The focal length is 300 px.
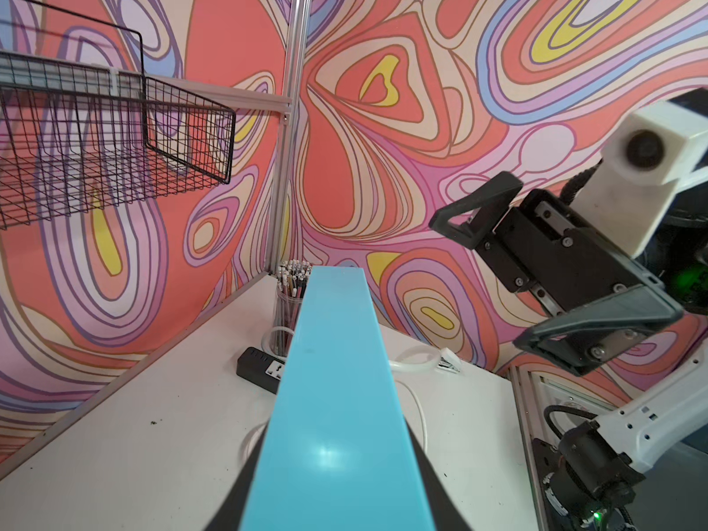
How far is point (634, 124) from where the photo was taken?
0.177 m

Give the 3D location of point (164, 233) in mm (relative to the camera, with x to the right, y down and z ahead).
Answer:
(-363, -57, 538)

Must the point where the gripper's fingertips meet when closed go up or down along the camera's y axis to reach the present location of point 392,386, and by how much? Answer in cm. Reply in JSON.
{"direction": "up", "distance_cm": 2.0}

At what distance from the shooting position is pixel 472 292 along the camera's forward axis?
768 millimetres

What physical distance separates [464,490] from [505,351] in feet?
1.258

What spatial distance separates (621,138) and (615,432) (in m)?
0.463

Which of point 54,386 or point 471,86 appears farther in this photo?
point 471,86

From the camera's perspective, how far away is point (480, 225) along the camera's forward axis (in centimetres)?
25.9

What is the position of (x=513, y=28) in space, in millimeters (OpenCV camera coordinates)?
(294, -414, 572)

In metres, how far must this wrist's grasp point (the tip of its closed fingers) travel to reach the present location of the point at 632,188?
0.226

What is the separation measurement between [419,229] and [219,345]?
53.2 centimetres

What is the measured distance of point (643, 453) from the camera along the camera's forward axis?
442 millimetres

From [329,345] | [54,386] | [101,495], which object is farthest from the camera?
[54,386]

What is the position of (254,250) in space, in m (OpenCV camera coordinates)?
(-0.293, -0.041, 0.843)

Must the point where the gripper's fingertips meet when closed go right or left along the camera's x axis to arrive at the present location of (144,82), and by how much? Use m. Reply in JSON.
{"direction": "left", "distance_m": 0.273}

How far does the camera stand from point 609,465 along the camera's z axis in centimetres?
45.2

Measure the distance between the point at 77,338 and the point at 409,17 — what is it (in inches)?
32.52

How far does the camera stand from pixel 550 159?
2.049 ft

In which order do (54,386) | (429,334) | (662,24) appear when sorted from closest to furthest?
(54,386) < (662,24) < (429,334)

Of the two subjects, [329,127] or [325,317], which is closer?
[325,317]

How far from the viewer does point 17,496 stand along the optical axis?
0.341 meters

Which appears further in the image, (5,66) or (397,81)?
(397,81)

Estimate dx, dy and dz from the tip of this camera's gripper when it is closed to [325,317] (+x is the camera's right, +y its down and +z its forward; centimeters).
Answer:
(-0.4, -3.1, 1.7)

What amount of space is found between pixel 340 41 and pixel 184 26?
348 mm

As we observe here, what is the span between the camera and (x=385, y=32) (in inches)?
25.09

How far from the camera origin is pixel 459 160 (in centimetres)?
67.5

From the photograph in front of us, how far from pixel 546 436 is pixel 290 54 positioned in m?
0.964
